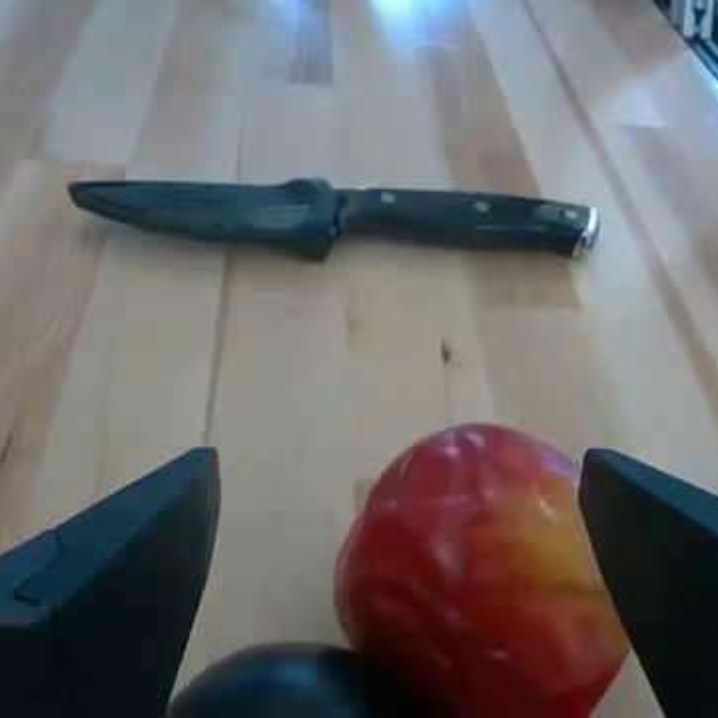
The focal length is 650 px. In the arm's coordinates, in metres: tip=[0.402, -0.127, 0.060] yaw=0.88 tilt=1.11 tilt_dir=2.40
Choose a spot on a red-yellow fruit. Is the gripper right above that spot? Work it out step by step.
Red-yellow fruit: pixel (479, 575)
Spot straight below the gripper: (399, 524)
Gap right in the image ≈ 0.014 m
Gap up in the image ≈ -0.011 m
Image right, in the arm's axes = (cos(yaw), sin(yaw)) = (cos(0.88), sin(0.88)) = (0.637, 0.771)
Image up, in the arm's axes = (-sin(yaw), cos(yaw)) = (-0.771, 0.637)
Move = gap right × image right + gap up × image up = 0.014 × (0.637, 0.771) + (-0.011) × (-0.771, 0.637) = (0.017, 0.004) m
New position = tip + move = (0.402, -0.127) + (0.017, 0.004) = (0.419, -0.123) m
Distance to move = √(0.017² + 0.004²) = 0.017 m
Lined up (within 0.02 m)? 0.017 < 0.02, so yes
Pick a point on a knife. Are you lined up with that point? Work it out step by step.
Knife: pixel (330, 212)
Spot straight below the gripper: (399, 524)
Gap right in the image ≈ -0.014 m
Gap up in the image ≈ 0.141 m
Image right, in the arm's axes = (cos(yaw), sin(yaw)) = (cos(0.88), sin(0.88)) = (0.637, 0.771)
Image up, in the arm's axes = (-sin(yaw), cos(yaw)) = (-0.771, 0.637)
Move = gap right × image right + gap up × image up = -0.014 × (0.637, 0.771) + 0.141 × (-0.771, 0.637) = (-0.118, 0.079) m
New position = tip + move = (0.402, -0.127) + (-0.118, 0.079) = (0.284, -0.048) m
Distance to move = √((-0.118)² + 0.079²) = 0.142 m
Lined up (within 0.02 m)? 0.142 ≥ 0.02, so no
